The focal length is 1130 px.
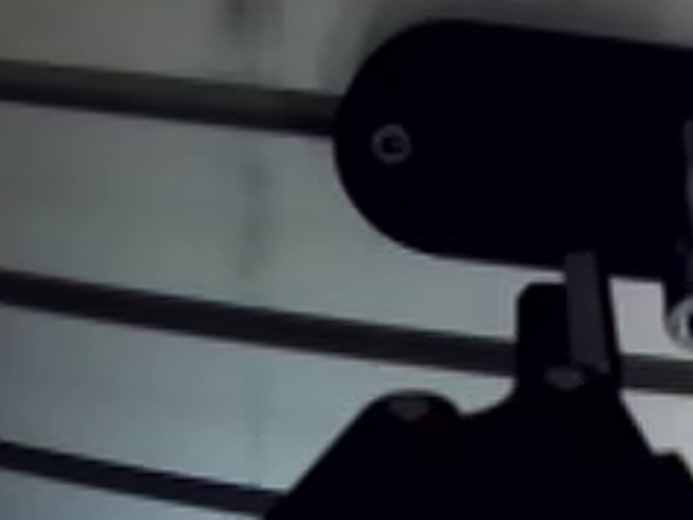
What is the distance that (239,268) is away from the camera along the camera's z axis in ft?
0.79

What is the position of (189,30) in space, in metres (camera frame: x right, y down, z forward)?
(-0.031, -0.044, 0.218)

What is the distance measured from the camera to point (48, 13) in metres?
0.22

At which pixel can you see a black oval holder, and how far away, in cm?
(488, 151), 20.6 cm

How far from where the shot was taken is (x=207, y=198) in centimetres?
23.4

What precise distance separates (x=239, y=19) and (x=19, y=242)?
76mm

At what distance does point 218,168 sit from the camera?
9.09 inches

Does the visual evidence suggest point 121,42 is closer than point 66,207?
Yes

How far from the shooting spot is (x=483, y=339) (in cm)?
24.2

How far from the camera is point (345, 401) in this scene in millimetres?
251

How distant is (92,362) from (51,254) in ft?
0.09

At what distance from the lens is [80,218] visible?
0.795 feet

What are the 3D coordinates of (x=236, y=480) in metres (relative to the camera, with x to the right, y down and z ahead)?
(-0.027, 0.053, 0.267)

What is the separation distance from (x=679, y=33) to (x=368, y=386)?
0.10 m

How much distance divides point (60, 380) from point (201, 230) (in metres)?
0.06

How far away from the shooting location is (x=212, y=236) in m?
0.24

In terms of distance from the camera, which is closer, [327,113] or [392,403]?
[392,403]

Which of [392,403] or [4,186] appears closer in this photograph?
[392,403]
